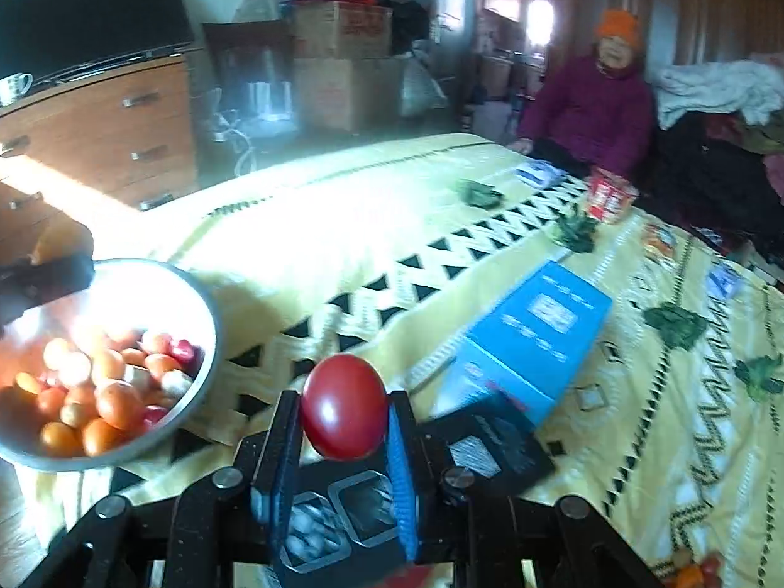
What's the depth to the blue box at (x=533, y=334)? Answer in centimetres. around 25.7 cm
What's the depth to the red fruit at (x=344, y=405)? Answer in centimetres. around 10.6 cm
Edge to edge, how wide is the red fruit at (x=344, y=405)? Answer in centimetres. around 2.5 cm
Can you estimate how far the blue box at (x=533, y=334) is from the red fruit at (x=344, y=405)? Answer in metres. around 0.207 m
